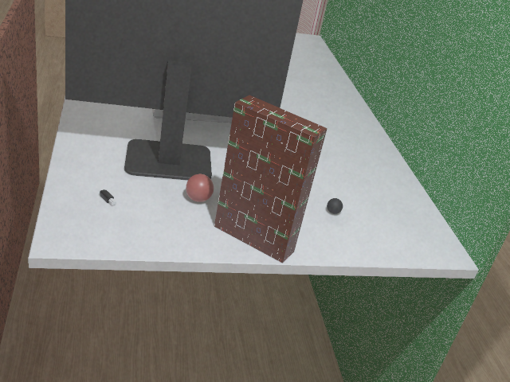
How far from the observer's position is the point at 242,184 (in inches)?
50.51

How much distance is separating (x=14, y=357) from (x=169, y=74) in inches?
47.26

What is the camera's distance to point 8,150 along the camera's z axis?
2.01 meters

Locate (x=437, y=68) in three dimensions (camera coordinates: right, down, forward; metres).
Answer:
(0.499, -0.337, 1.655)

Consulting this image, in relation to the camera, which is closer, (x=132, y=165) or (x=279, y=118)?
(x=279, y=118)

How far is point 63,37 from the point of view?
4.38 meters

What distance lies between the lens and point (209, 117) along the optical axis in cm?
178.9

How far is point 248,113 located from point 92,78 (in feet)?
1.47

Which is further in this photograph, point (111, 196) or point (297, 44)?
point (297, 44)

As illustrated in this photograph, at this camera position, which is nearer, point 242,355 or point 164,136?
point 164,136

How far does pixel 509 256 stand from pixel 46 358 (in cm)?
222.6

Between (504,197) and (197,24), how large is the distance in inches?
31.17

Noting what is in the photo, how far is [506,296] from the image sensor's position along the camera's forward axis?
108.60 inches

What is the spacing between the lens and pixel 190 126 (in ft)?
5.78

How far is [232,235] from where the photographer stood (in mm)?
1360

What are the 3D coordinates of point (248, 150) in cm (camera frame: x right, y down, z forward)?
(-1.4, -8.4, 123.8)

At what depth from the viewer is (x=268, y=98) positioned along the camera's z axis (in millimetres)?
1501

